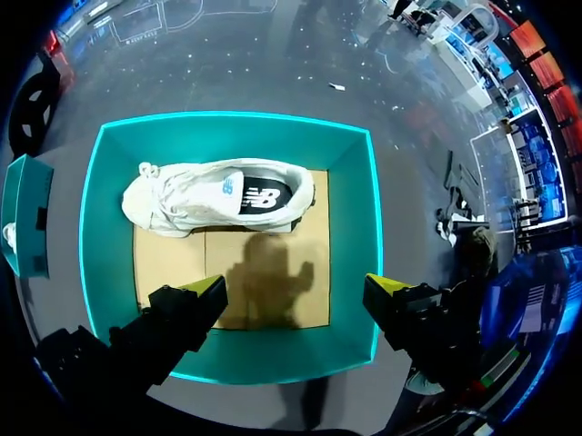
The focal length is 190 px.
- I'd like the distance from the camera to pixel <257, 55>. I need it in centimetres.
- about 37.6 cm
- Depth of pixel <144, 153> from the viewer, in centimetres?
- about 22.8 cm
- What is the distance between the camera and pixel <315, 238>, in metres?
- about 0.324 m
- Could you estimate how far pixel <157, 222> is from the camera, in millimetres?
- about 210 mm
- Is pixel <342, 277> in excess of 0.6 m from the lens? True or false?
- false
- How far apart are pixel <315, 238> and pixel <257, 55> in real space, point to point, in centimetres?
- about 46.9 cm
